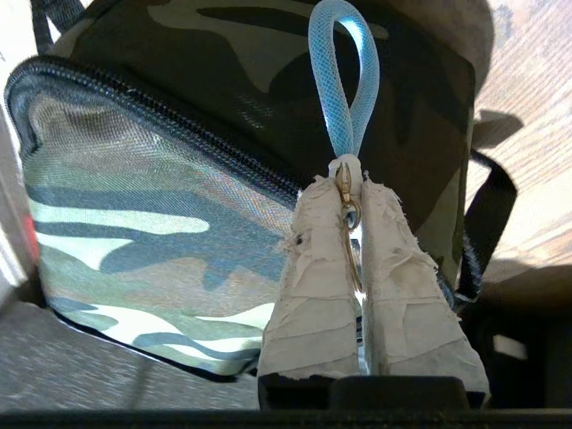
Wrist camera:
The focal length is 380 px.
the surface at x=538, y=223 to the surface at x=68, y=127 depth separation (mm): 202
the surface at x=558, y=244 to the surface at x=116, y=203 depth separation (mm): 184
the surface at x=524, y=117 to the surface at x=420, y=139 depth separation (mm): 86
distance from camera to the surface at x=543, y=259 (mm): 394
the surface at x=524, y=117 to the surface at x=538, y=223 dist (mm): 130
